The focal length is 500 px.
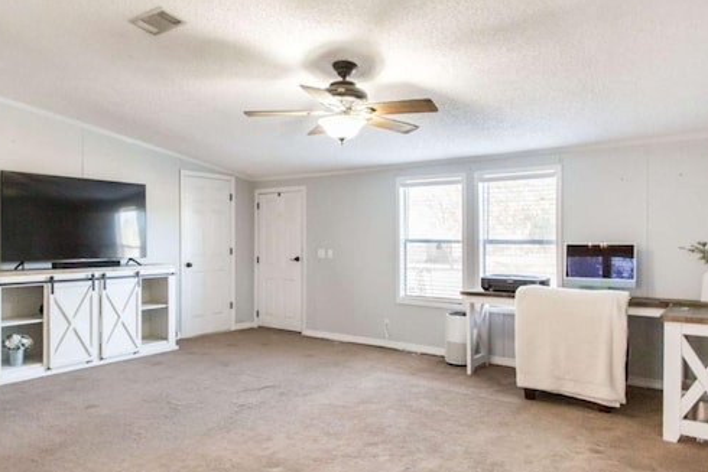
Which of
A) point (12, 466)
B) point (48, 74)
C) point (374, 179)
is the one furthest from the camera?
point (374, 179)

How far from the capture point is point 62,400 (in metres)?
3.89

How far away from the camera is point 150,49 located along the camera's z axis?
11.5 feet

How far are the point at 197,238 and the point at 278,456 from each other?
4.33m

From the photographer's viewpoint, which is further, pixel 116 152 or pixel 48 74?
pixel 116 152

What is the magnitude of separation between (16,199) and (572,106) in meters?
5.05

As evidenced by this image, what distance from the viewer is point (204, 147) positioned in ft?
19.6

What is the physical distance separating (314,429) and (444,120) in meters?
2.80

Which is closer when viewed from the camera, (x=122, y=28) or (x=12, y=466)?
(x=12, y=466)

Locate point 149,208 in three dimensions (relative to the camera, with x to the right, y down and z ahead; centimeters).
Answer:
(-255, -34, 610)

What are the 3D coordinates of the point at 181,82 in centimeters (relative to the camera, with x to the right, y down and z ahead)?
(-142, -125, 406)

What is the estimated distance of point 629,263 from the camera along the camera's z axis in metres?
4.49

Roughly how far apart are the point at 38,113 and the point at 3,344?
7.79 ft

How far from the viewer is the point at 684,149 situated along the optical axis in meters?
4.50

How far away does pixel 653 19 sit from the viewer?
272cm

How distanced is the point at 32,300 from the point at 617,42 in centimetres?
549

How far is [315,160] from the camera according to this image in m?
6.18

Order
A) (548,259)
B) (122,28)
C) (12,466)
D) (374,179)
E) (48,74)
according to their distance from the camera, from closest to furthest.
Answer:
(12,466)
(122,28)
(48,74)
(548,259)
(374,179)

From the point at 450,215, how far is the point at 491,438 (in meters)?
2.96

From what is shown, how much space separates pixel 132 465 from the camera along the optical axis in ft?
9.07

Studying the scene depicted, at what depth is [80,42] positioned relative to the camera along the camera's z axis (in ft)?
11.5

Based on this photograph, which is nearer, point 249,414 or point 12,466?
point 12,466

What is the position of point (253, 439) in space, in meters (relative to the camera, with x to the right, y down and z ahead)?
(-0.66, 1.34, 3.17)
